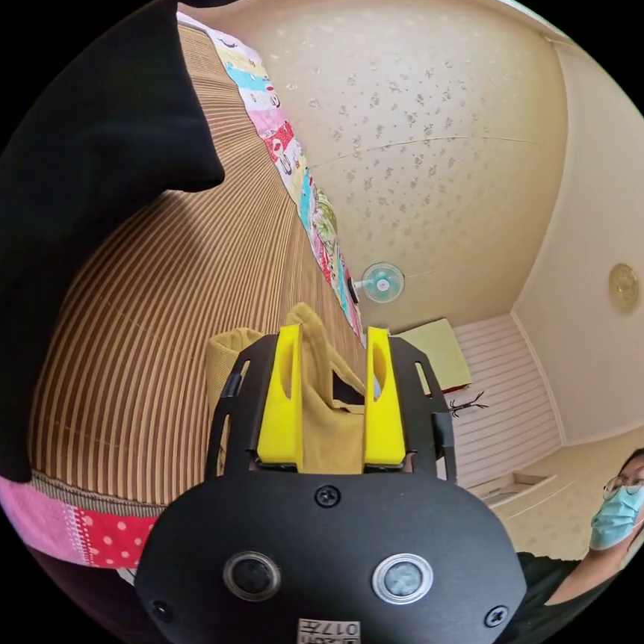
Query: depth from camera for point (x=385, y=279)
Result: roughly 1.92 m
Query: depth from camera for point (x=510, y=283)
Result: roughly 2.36 m
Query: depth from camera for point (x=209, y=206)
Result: roughly 0.34 m
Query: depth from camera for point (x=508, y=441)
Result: roughly 2.01 m
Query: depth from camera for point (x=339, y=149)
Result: roughly 1.30 m
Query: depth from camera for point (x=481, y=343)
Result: roughly 2.91 m
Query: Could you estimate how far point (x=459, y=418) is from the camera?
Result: roughly 2.49 m
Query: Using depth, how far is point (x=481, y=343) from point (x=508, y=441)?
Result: roughly 1.66 m
